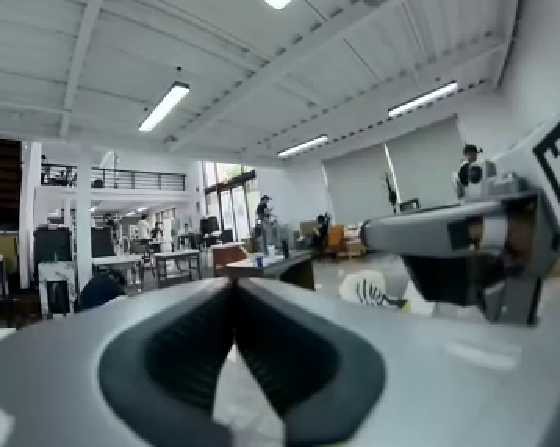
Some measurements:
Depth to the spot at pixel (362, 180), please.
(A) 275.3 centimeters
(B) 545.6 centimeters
(B)
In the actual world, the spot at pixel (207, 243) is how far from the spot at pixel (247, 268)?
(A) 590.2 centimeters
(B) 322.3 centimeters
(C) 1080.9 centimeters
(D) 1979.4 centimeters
(B)
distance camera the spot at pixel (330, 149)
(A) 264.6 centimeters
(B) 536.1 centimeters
(B)
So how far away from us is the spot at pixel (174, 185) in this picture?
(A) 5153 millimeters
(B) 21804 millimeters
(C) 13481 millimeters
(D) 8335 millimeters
(A)
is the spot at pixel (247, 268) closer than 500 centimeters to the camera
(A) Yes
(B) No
(A)
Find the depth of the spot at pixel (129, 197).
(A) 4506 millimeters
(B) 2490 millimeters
(A)
